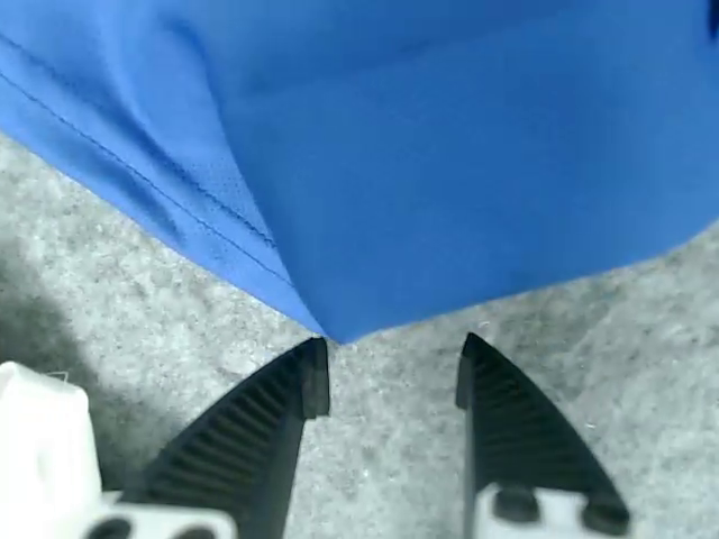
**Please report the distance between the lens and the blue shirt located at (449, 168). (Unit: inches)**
5.1 in

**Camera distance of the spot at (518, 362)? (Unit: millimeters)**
175 mm

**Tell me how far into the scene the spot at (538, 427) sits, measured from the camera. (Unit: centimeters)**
9.8 cm

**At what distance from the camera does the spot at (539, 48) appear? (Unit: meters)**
0.116 m

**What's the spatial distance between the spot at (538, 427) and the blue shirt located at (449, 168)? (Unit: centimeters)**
6.5 cm

